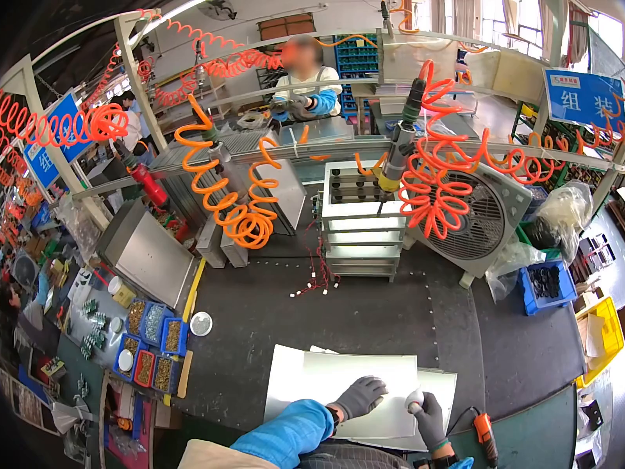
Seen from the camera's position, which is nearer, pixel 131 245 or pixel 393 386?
pixel 393 386

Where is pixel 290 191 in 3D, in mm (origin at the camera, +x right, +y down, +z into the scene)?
(-96, -187, 1043)

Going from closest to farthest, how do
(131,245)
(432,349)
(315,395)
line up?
(315,395)
(432,349)
(131,245)

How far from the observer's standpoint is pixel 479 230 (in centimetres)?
63.6

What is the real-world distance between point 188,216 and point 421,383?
1175 mm

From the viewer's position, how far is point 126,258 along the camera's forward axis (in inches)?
27.13

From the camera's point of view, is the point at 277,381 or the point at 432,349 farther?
the point at 432,349

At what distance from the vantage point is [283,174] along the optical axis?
3.369ft

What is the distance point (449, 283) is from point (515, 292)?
30.1 cm

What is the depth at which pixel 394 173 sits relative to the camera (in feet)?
1.34

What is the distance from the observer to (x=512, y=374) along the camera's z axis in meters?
0.49

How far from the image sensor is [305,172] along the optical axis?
129.1cm

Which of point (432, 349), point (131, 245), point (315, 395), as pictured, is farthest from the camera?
point (131, 245)

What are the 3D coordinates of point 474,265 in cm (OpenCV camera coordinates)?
(56.8, 11.0, 70.1)

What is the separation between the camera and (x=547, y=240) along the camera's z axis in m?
0.57

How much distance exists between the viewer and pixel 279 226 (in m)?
1.04

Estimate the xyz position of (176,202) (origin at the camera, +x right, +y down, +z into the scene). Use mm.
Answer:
(-672, -154, 1039)

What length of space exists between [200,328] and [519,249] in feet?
4.05

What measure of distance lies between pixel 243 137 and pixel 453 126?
1.52m

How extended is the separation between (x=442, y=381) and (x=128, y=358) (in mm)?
1150

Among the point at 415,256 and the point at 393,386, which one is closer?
the point at 393,386

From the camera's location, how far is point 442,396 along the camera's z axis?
49.0cm

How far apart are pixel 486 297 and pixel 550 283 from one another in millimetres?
370
